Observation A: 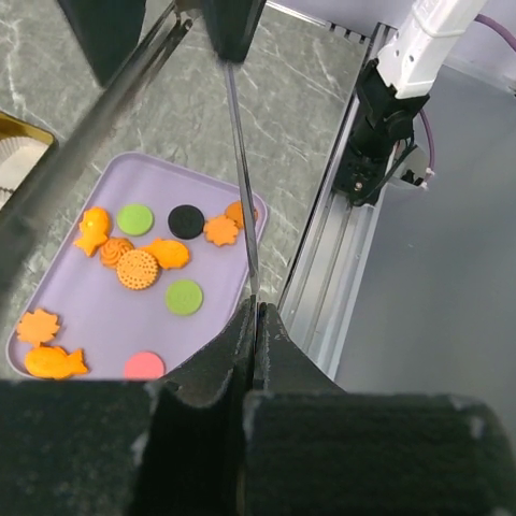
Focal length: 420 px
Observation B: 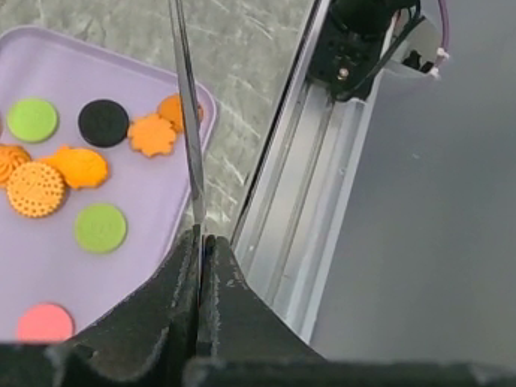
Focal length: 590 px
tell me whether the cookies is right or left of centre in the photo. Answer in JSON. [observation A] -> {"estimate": "left"}
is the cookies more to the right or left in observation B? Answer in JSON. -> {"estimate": "left"}
